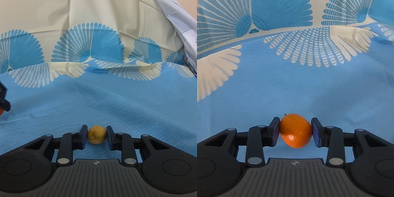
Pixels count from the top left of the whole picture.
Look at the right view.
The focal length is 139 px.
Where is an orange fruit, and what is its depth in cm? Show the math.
Pixel: (296, 131)
Edges: (295, 113), (295, 148)
Size in the image = 148 − 113 = 35 px
True size ≈ 3.5 cm
Depth = focal length × true size / size in the image = 139 × 3.5 / 35 = 13.9 cm
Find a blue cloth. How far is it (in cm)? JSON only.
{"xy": [300, 84], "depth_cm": 22.4}
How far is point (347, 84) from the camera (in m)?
0.220
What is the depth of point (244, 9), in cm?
22.9
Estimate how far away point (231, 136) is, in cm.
8.1
